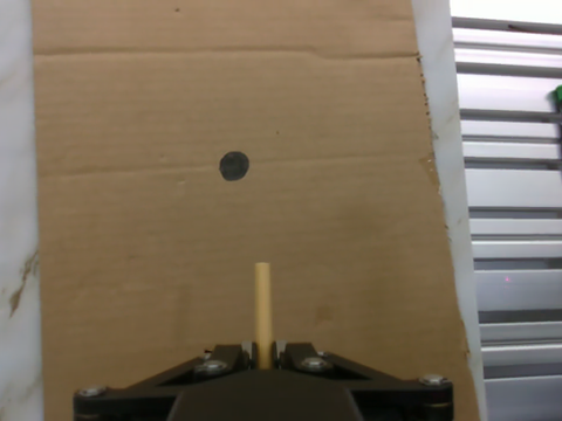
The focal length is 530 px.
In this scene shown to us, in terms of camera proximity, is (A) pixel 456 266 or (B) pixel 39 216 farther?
(A) pixel 456 266

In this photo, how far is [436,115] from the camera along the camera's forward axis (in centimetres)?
41.9

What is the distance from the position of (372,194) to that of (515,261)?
12.7 cm

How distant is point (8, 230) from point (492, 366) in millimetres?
355

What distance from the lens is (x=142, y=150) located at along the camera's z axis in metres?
0.369

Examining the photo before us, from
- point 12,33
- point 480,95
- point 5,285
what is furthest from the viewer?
point 480,95

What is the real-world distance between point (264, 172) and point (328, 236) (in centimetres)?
6.6

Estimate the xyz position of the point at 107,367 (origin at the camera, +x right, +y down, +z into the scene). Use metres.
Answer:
(-0.112, 0.101, 0.341)

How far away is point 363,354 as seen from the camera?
0.371 metres

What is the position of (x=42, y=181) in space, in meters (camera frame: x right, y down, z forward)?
(-0.161, -0.019, 0.355)

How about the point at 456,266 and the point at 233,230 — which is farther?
the point at 456,266

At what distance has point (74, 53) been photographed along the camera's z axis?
0.372 meters

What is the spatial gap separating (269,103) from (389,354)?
20.0 cm

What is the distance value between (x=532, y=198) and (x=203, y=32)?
0.288 m

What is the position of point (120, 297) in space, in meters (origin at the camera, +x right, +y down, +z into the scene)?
(-0.107, 0.058, 0.350)

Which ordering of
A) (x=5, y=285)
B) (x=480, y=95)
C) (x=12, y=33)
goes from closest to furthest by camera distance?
(x=5, y=285)
(x=12, y=33)
(x=480, y=95)

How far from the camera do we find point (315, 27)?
15.99 inches

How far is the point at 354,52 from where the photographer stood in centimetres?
40.9

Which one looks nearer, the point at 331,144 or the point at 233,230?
the point at 233,230

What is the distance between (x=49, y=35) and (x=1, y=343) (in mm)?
212

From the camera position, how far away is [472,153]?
424 mm

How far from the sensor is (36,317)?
34.4 cm

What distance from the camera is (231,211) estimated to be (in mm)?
372
